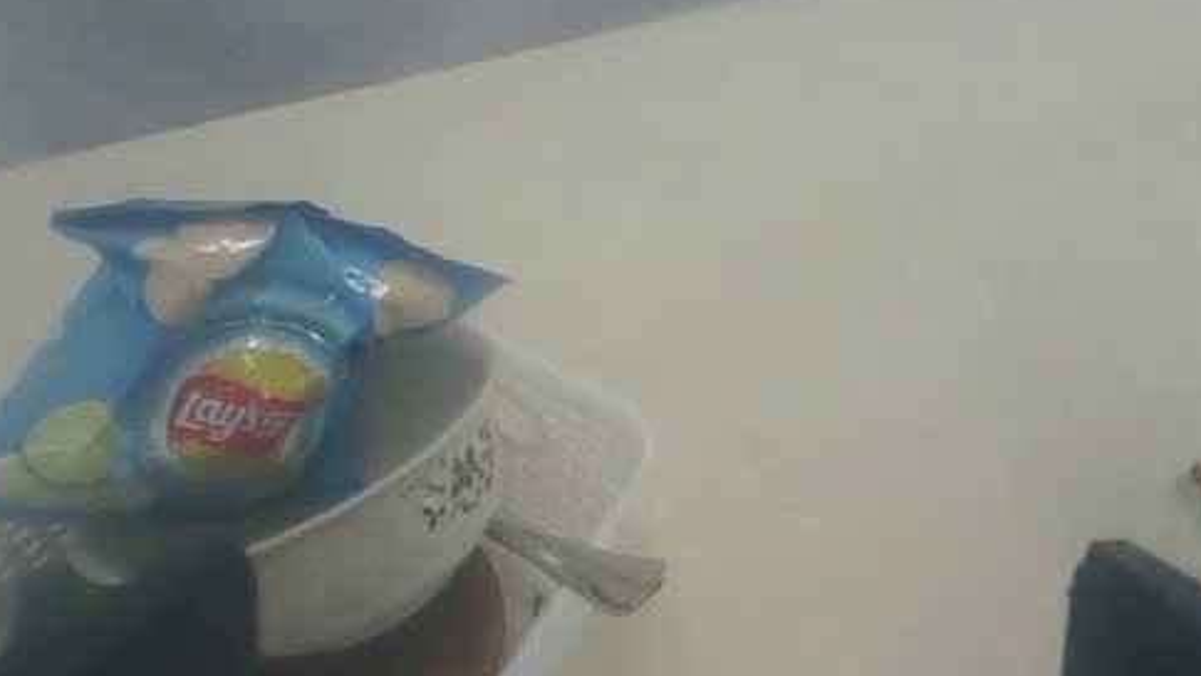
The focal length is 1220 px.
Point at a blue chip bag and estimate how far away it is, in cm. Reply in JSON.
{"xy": [194, 380], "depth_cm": 32.0}
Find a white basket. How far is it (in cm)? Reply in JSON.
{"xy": [578, 446], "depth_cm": 47.5}
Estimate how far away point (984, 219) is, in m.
0.587
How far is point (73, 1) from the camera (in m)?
0.652
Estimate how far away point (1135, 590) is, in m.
0.106
